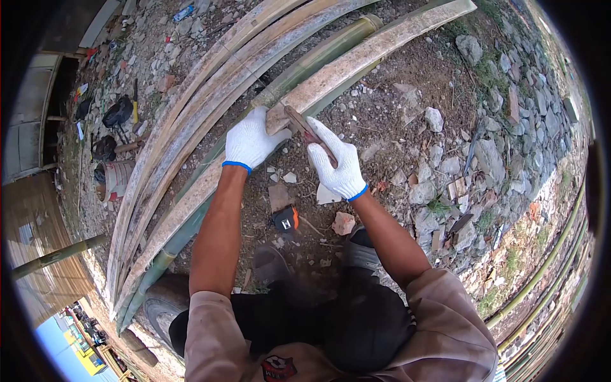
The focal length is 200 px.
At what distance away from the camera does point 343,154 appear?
12.61 inches

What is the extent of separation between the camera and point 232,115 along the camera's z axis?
1.789ft

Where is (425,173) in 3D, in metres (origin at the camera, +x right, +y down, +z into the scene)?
(0.343, -0.041, 0.470)

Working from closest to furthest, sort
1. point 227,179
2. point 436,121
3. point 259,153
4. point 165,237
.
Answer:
point 227,179 → point 259,153 → point 436,121 → point 165,237

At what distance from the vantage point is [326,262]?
575 millimetres

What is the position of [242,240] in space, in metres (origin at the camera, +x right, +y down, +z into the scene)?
(-0.195, 0.169, 0.597)

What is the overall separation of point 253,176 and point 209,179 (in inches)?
5.90

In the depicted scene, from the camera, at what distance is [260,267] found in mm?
557

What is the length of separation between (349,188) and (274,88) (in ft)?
0.994

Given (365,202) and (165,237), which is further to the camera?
(165,237)

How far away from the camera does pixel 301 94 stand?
368 mm

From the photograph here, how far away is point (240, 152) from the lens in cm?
34.7

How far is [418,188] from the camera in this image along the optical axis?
1.582ft

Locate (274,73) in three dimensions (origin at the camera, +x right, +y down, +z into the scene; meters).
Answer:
(-0.086, -0.348, 0.519)

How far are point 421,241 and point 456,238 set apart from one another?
143mm

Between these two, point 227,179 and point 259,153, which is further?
point 259,153

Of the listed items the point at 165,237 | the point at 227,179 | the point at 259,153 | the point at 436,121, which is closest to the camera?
the point at 227,179

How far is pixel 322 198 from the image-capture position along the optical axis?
543mm

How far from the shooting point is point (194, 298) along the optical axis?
21.9 cm

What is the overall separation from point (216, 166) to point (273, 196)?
0.192 m

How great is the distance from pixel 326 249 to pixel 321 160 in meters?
0.344

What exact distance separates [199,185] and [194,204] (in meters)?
0.055

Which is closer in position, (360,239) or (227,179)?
(227,179)
